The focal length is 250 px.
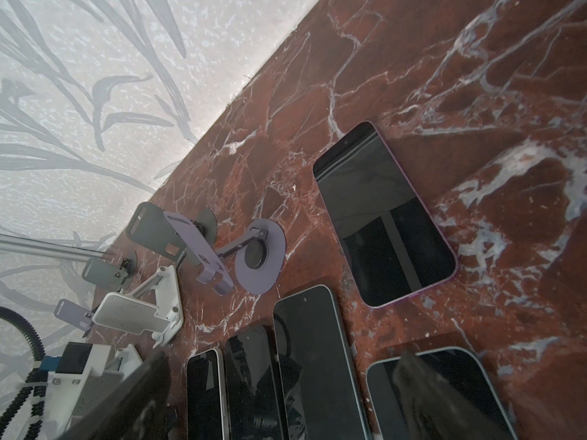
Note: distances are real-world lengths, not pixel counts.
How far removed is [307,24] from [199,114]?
10.37 inches

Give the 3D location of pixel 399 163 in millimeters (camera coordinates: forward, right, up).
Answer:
(216, 90, 45)

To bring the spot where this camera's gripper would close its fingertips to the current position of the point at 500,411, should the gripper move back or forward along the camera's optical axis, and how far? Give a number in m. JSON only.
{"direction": "forward", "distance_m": 0.040}

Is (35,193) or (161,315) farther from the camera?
(35,193)

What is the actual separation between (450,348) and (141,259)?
22.71 inches

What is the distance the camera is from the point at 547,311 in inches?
5.56

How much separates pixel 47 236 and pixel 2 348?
282mm

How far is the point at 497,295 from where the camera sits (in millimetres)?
155

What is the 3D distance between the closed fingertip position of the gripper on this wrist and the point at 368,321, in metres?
0.124

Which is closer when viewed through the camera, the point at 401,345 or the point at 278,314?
the point at 401,345

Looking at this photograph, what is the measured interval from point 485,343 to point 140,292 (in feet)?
1.354

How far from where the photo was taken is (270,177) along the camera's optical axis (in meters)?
0.321

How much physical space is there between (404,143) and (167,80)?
0.425 m

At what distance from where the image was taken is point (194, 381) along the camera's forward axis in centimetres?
30.1

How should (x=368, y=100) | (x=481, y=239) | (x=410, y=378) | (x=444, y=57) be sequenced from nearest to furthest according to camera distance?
(x=410, y=378) → (x=481, y=239) → (x=444, y=57) → (x=368, y=100)

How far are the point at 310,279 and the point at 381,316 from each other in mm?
73

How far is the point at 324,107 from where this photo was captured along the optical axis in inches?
11.43

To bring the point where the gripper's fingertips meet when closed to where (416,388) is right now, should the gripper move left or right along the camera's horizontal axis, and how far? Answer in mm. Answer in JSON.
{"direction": "right", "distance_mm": 45}

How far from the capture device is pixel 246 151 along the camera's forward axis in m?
0.374

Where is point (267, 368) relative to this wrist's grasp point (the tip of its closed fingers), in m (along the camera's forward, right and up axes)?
(0.144, -0.021, -0.084)

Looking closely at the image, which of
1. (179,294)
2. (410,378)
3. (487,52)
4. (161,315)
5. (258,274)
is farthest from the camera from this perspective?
(179,294)

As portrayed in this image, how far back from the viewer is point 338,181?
237 millimetres

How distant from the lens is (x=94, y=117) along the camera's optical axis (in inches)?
18.06

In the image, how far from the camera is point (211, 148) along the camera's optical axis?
452mm

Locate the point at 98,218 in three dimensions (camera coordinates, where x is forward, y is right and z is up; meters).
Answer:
(0.681, -0.561, 0.003)

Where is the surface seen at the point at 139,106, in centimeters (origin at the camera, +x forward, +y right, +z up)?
(46.1, -29.6, 20.3)

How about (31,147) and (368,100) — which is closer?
(368,100)
